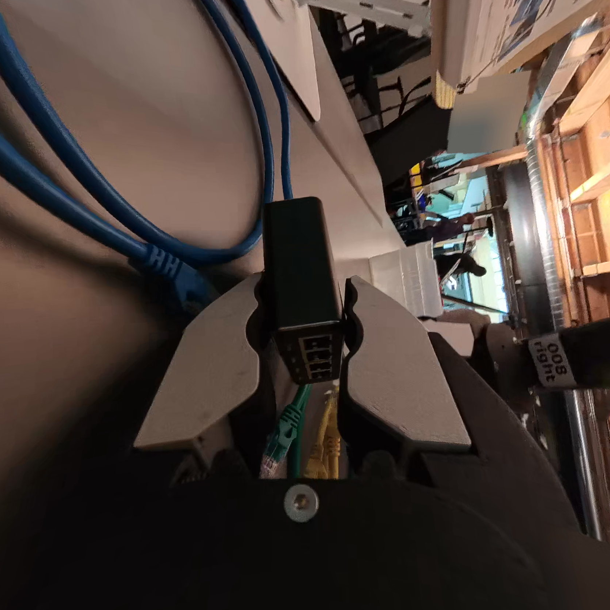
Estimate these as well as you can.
Estimate the distance from the camera to the switch at (300, 251). Use mm. 118 millimetres
What's the z-distance of the point at (298, 471) from the camera (mm)? 177 millimetres
Could you work out the distance between the point at (569, 126) and the switch at (300, 251) (mm)? 7122 millimetres
Checking: how far is the point at (217, 456) from my camera right now (mm)? 61 millimetres
Can you estimate how far the point at (217, 456) is from the point at (118, 348) (mm)? 54 millimetres
How far is the point at (569, 126) from where the picture was taken (mm)? 4812 millimetres
What distance separates the point at (118, 348) from the camera (mm)? 93 millimetres
What is the depth value of the point at (586, 273) (mm)? 4634 millimetres
